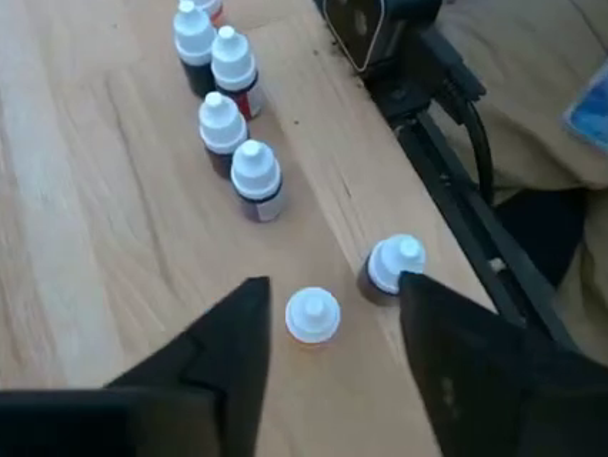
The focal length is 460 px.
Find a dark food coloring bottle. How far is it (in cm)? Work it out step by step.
Pixel: (254, 164)
Edge pixels: (233, 183), (281, 177)
Size in the image = √((281 - 233)² + (183 - 177)²) = 48 px
Real size ≈ 1.7 cm
Distance from the camera = focal length × real size / size in the image = 460 × 1.7 / 48 = 16.3 cm
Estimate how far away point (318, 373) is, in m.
0.17
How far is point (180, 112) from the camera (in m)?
0.21
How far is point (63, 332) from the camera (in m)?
0.17
